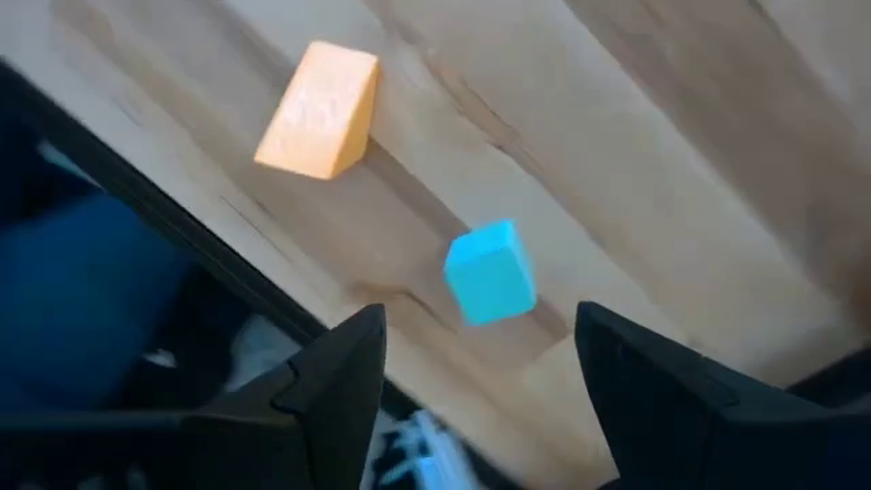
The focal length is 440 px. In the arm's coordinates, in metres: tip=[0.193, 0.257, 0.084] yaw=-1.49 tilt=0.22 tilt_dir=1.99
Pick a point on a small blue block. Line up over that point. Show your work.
Small blue block: pixel (487, 267)
Spot straight below the gripper: (514, 202)
Offset right in the picture ≈ -0.007 m
Offset up in the picture ≈ -0.016 m
Picture right, in the arm's axes = (cos(yaw), sin(yaw)) = (cos(-1.49), sin(-1.49)) = (0.081, -0.997)
Picture up, in the arm's axes = (-sin(yaw), cos(yaw)) = (0.997, 0.081)
Move = offset right × picture right + offset up × picture up = -0.007 × (0.081, -0.997) + (-0.016) × (0.997, 0.081) = (-0.017, 0.006) m
Target = tip + move = (0.193, 0.257) + (-0.017, 0.006) = (0.176, 0.263) m
Distance to move = √((-0.017)² + 0.006²) = 0.018 m
Lined up already (within 0.02 m)? 0.018 < 0.02, so yes
